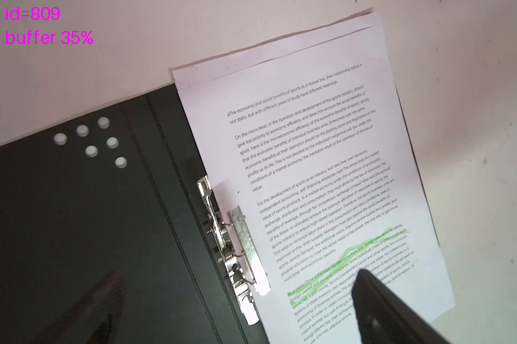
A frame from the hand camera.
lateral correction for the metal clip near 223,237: 7 mm left
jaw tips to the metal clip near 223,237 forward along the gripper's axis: 90 mm
